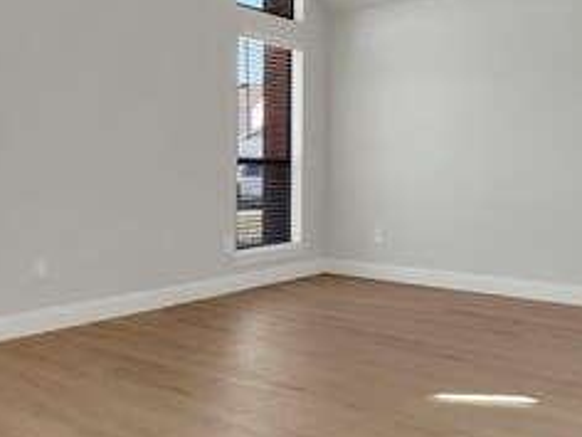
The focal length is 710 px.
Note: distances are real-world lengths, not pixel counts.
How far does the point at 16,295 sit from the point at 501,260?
3796 millimetres

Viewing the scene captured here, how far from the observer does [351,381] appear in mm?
3596

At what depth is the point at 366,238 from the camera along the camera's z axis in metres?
6.74

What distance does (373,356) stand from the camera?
4.07 metres

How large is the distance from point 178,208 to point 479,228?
2.49m

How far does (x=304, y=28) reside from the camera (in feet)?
21.4

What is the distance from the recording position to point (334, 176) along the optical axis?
6.90 meters

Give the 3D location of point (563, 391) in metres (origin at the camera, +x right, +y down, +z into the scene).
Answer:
(1.21, 0.77, 3.59)

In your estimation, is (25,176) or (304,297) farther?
(304,297)

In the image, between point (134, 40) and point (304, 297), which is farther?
point (304, 297)

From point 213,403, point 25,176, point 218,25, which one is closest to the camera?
point 213,403

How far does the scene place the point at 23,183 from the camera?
13.4 ft

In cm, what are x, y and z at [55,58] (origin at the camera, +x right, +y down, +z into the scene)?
(-148, -100, 423)

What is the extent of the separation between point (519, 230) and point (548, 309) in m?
0.70

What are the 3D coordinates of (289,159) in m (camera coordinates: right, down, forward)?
(-0.05, -0.56, 6.63)

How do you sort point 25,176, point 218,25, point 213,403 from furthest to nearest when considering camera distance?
1. point 218,25
2. point 25,176
3. point 213,403

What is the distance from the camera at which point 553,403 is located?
11.2 feet

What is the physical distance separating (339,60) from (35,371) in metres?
4.38

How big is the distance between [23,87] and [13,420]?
2.07m

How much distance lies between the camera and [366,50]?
6.64m

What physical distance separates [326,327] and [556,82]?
2643 mm

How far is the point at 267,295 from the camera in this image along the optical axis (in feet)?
18.9
